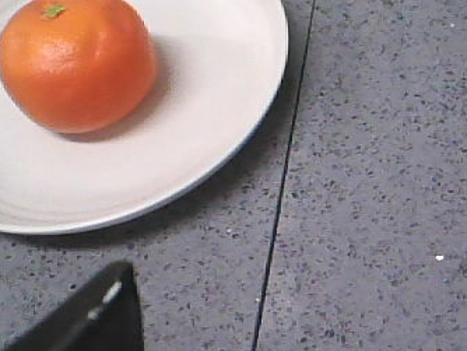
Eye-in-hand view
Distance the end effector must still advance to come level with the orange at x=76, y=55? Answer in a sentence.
The along-axis distance from the fingertips to the orange at x=76, y=55 works out to 20.0 cm.

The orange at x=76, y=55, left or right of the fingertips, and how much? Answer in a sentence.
I need to move sideways to line up with the orange at x=76, y=55, and the move is 11.3 cm to the left.

